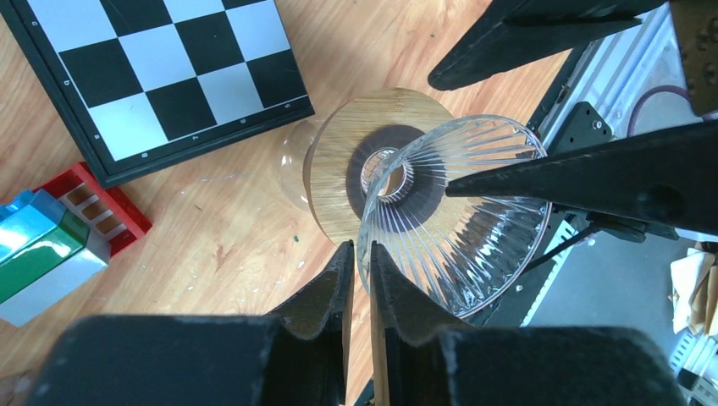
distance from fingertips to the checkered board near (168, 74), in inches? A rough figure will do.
8 in.
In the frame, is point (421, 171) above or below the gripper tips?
Above.
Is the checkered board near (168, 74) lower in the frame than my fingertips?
No.
